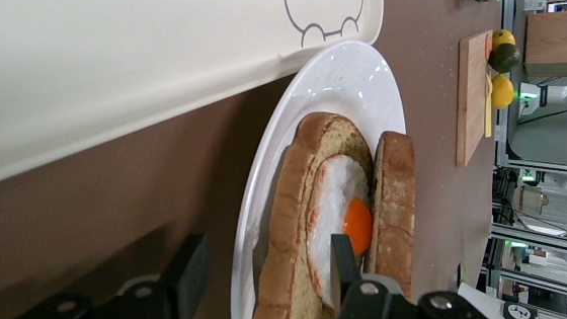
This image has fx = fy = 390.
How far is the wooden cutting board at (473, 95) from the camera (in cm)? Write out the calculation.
Physical size ≈ 23.3 cm
Opposite edges: (472, 154), (475, 35)
Size in the image = √((475 - 472)² + (154 - 35)²) = 119 px
Distance from the camera = focal length · physical size / size in the image = 390 · 23.3 / 119 = 76.4 cm
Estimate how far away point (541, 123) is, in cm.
223.1
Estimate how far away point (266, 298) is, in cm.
18.4
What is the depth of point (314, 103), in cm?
24.3
